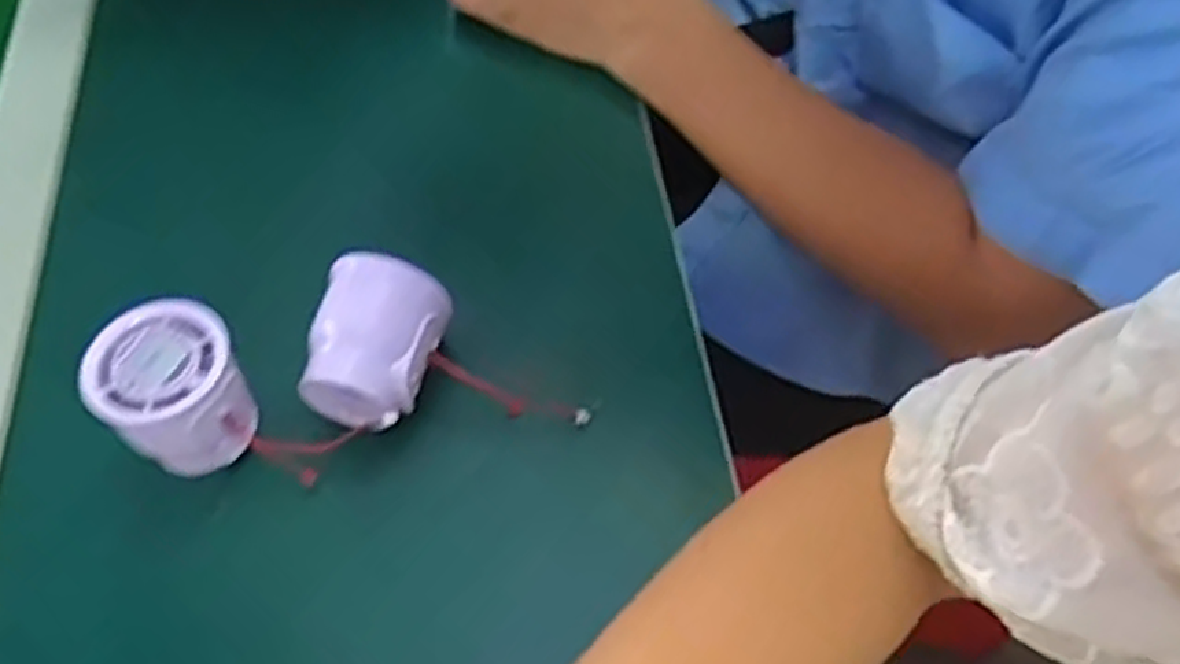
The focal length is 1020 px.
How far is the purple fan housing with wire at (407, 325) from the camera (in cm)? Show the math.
Endpoints: (303, 400), (524, 400)
Real span ≈ 8.9 cm
Span in pixels = 524 - 303 = 221 px
Distance = focal length · real span / span in pixels = 1020 · 8.9 / 221 = 41.1 cm
